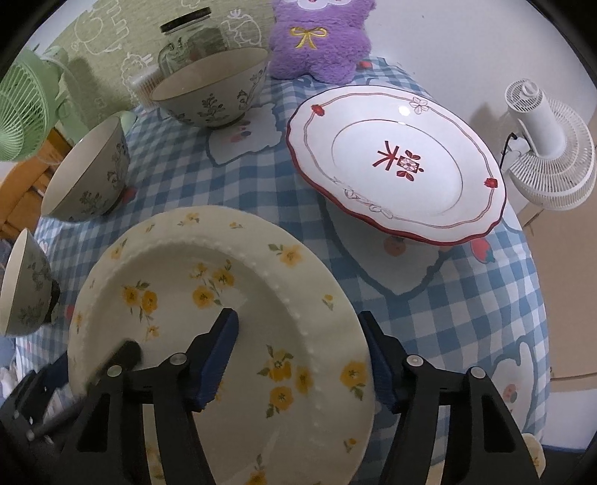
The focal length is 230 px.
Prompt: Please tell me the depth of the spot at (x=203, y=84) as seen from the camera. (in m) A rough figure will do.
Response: The spot at (x=203, y=84) lies at roughly 0.19 m from the camera.

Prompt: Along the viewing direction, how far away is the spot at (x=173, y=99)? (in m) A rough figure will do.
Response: From where the picture was taken, the spot at (x=173, y=99) is about 0.14 m away.

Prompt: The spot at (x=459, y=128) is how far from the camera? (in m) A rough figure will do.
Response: From the viewpoint of this photo, the spot at (x=459, y=128) is 0.15 m away.

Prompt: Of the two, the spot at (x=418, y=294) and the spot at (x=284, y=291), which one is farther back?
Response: From the camera's viewpoint, the farther of the spot at (x=418, y=294) and the spot at (x=284, y=291) is the spot at (x=418, y=294).

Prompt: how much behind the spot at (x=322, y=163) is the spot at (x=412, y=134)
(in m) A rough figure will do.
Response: The additional distance from the camera to the spot at (x=412, y=134), beyond the spot at (x=322, y=163), is 0.03 m.

